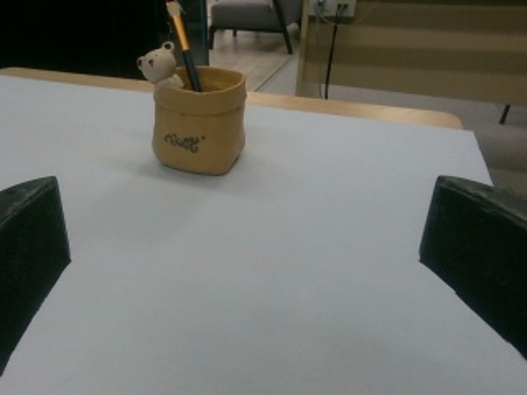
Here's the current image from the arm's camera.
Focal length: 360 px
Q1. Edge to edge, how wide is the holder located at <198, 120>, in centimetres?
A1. Close to 7.5cm.

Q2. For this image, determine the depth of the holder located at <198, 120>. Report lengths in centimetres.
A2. Roughly 28.9cm.

